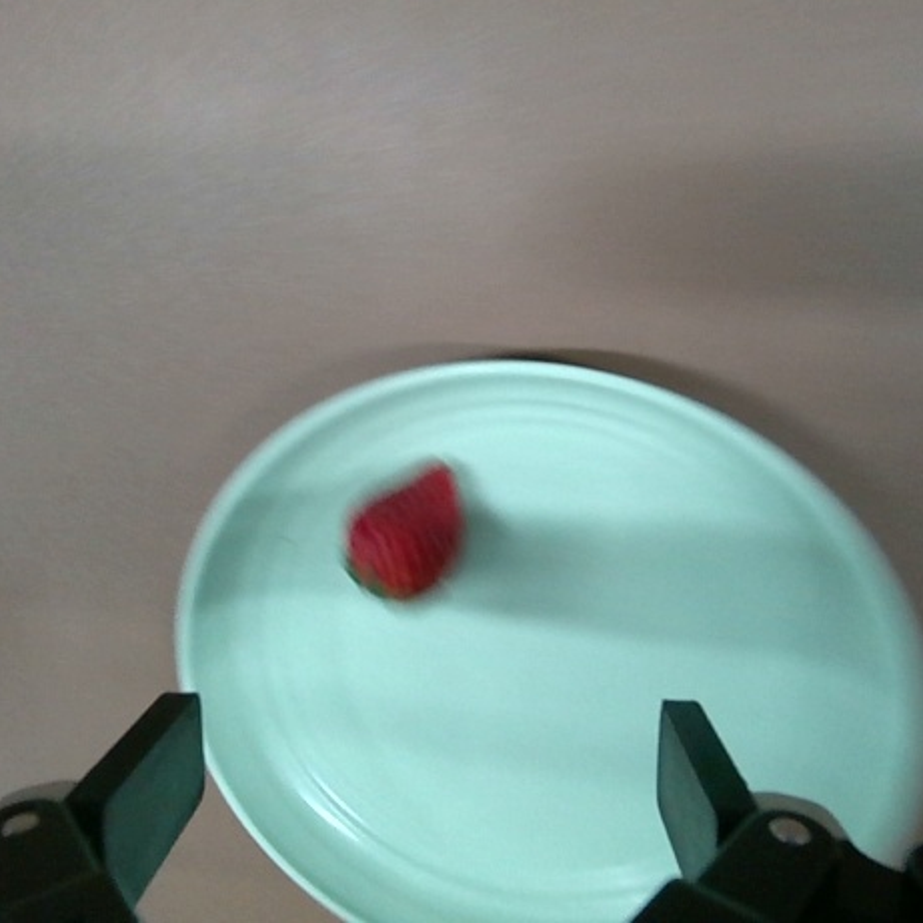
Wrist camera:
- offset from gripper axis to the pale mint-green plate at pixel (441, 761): left: 0.1 inches / down: 1.8 inches
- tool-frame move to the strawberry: left: 0.4 inches / up: 1.5 inches / forward: 1.5 inches
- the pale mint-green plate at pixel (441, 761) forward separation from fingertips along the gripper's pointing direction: 3.2 inches
